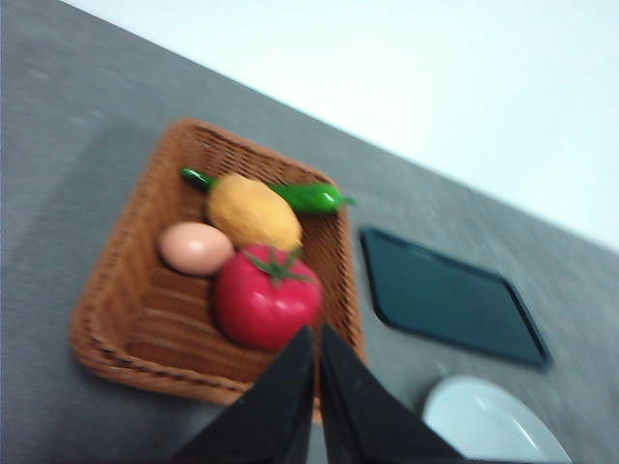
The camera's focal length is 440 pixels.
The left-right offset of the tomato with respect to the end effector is 3.6 cm left.
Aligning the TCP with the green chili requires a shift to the left.
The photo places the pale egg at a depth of 35.2 cm.
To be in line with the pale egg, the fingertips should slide 9.9 cm left.
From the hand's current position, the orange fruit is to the left.
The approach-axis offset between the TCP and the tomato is 16.8 cm.
